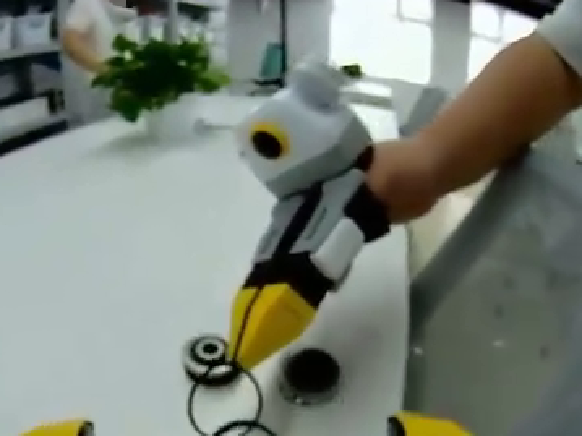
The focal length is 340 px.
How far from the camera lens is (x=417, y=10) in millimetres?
4019

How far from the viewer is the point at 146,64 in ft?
2.44

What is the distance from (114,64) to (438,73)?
4.64 m

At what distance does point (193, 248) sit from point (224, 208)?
0.12 metres

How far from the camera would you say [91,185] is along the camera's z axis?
56.9 cm

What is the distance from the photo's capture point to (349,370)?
0.805 feet

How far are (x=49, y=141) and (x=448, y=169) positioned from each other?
120.1 centimetres

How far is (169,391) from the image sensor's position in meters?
0.21

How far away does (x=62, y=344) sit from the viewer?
230 millimetres

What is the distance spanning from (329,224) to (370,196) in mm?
34

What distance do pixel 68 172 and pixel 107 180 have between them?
0.474 feet

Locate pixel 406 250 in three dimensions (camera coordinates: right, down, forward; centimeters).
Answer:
(14.7, 3.7, 42.3)

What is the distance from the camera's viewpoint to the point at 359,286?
13.62 inches

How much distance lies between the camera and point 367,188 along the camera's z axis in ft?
0.67

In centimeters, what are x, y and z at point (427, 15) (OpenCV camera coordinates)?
(200.3, -287.4, 401.1)

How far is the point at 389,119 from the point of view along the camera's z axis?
4.800 ft

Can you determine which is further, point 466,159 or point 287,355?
point 466,159

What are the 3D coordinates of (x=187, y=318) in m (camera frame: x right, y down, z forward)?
(-0.089, 0.087, 0.280)

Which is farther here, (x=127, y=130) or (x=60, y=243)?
(x=127, y=130)

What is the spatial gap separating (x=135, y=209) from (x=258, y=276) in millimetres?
339

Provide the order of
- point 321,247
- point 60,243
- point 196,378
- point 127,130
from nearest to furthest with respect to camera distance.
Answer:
point 321,247
point 196,378
point 60,243
point 127,130

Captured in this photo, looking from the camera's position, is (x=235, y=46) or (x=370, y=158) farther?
(x=235, y=46)

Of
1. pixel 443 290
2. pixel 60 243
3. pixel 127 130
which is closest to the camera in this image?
pixel 443 290
